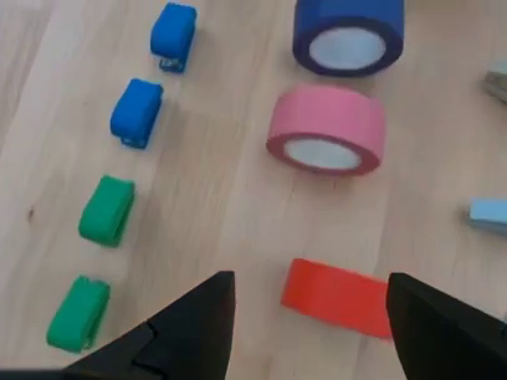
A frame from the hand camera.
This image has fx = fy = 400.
If the items were listed from top to bottom as they appear in the image, would the pink tape roll at pixel [327, 119] come after the orange tape roll at pixel [331, 293]?
[A] no
[B] yes
[A] no
In normalised coordinates running from -1 at the left edge to +1 at the right edge, is the orange tape roll at pixel [331, 293]'s horizontal coordinate negative or positive?
[A] positive
[B] negative
[A] positive
